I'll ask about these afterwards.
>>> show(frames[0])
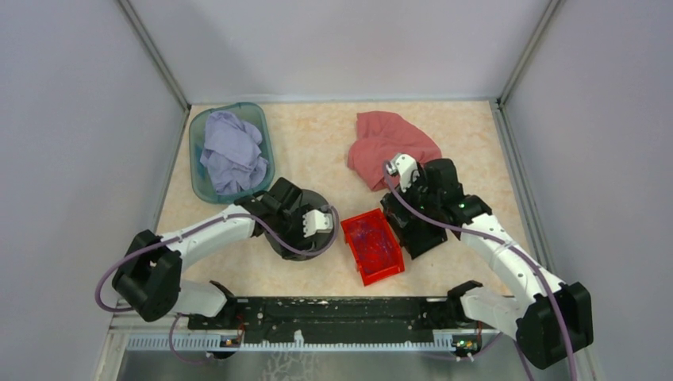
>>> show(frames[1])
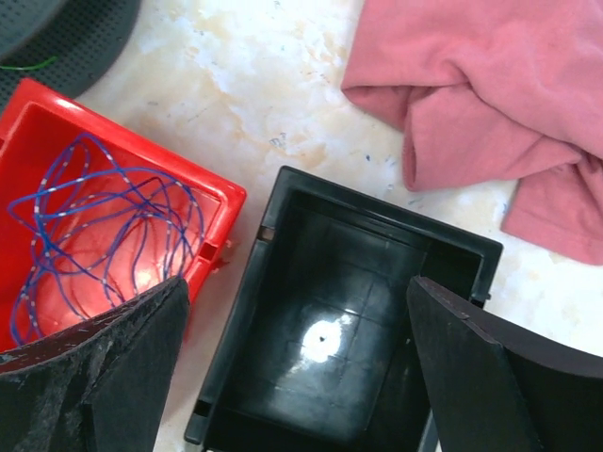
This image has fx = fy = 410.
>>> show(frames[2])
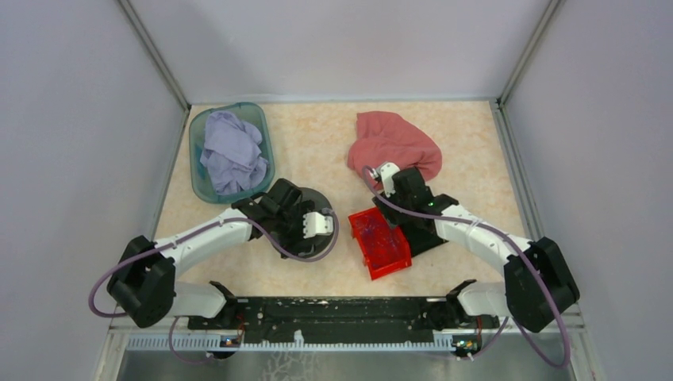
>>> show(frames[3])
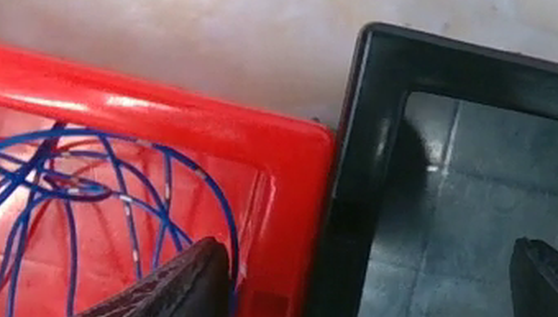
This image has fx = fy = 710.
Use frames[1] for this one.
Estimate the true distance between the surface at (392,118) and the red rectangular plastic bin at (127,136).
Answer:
roughly 0.162 meters
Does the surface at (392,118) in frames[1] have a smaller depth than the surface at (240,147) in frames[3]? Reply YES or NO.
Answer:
NO
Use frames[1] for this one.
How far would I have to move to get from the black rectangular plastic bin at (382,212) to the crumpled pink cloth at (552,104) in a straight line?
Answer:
roughly 0.124 meters
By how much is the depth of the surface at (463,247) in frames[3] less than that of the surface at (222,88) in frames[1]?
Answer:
0.071 meters
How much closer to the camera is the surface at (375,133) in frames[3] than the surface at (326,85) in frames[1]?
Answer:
0.162 meters
